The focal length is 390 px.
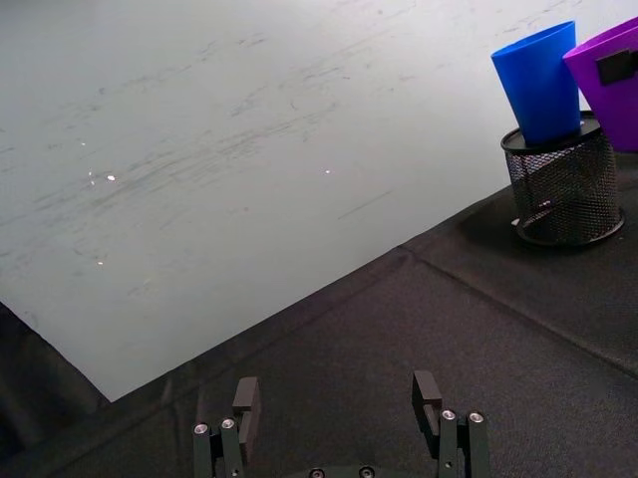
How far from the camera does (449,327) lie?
1.064 ft

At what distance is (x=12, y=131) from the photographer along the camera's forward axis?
1.773 ft

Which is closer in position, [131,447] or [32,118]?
[131,447]

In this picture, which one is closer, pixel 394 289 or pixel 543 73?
pixel 543 73

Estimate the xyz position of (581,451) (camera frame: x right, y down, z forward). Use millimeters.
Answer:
(140, 117, 208)

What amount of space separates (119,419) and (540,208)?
1.455ft

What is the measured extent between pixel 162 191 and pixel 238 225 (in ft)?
0.438

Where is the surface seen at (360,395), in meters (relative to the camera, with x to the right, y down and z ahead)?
(0.030, 0.123, 0.296)

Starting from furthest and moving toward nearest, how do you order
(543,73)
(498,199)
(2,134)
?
(2,134) → (498,199) → (543,73)

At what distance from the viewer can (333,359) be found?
1.121 ft

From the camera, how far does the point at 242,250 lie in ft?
2.275

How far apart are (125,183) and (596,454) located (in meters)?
0.629

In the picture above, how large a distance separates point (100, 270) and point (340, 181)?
42.8 centimetres

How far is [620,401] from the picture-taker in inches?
8.78

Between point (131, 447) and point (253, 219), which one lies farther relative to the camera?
point (253, 219)

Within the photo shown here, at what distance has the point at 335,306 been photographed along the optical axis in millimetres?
410

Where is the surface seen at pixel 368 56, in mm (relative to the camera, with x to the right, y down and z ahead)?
(80, -296, 654)

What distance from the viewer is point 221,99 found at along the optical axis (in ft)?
1.994

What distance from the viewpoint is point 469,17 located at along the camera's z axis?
2.247 feet

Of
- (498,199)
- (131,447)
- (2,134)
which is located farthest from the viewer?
(2,134)

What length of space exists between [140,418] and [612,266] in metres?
0.434

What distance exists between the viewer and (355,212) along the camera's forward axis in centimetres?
73.8

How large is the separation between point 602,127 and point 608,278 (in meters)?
0.117
